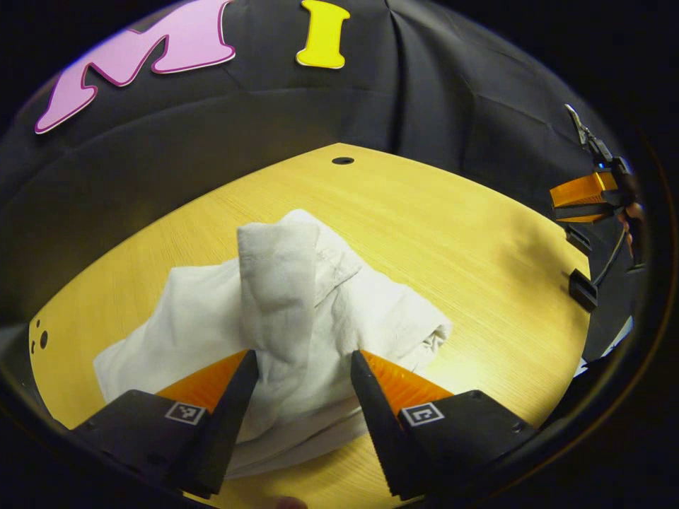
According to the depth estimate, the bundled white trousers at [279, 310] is 12.9 centimetres from the camera.
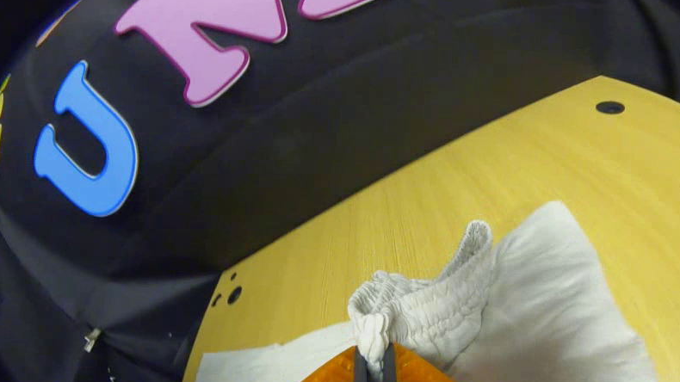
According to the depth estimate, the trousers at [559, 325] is 10.5 centimetres from the camera.
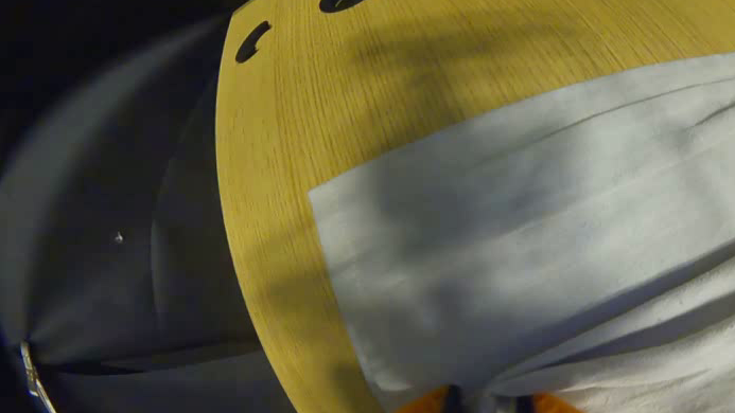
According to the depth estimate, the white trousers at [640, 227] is 10.0 centimetres from the camera.
